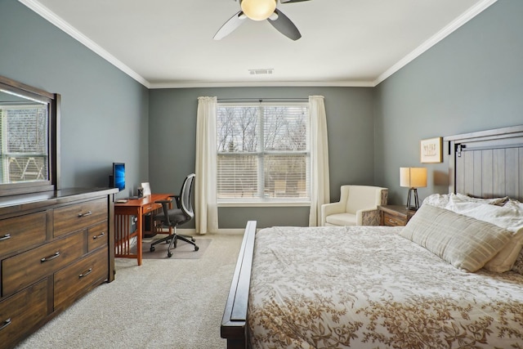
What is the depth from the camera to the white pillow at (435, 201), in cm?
249.0
